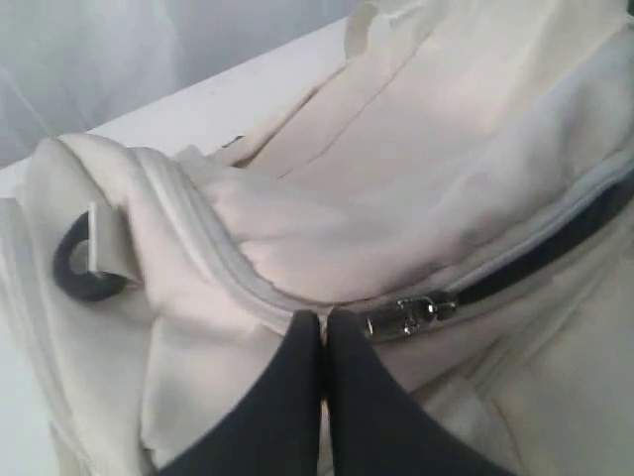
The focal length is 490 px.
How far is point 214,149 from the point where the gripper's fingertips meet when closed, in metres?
0.456

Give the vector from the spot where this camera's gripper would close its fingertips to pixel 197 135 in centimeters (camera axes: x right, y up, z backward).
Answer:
(-14.0, 12.7, -45.4)

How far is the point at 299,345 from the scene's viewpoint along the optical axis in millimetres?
96

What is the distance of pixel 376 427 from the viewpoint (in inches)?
2.75

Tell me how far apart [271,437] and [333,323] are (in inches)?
1.62

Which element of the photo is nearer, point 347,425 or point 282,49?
point 347,425

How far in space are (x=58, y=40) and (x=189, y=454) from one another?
0.611 m

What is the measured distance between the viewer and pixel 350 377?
0.278ft

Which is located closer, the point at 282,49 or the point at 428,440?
the point at 428,440

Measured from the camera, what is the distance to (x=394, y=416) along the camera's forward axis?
2.87 inches

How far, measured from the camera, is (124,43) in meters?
0.603

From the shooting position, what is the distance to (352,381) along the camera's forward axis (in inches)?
3.28

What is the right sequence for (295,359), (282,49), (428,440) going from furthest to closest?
(282,49) > (295,359) > (428,440)

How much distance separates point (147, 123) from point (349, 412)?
0.590 m

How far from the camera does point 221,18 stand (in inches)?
26.13

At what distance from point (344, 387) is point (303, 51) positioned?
679mm

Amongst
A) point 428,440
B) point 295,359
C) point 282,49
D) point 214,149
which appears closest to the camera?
point 428,440

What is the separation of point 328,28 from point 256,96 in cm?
21.2

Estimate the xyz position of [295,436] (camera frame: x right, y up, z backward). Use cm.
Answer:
(-0.3, -3.1, -6.8)

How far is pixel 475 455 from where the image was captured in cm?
6.2

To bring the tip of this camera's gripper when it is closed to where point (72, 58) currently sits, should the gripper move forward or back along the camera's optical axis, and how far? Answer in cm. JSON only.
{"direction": "forward", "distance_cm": 45.8}

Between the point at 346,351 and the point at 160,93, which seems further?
the point at 160,93

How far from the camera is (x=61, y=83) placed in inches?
23.08

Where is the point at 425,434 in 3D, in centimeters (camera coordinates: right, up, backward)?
(1.5, -3.0, -6.8)

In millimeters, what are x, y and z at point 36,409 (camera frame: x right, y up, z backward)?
(-199, -138, -352)
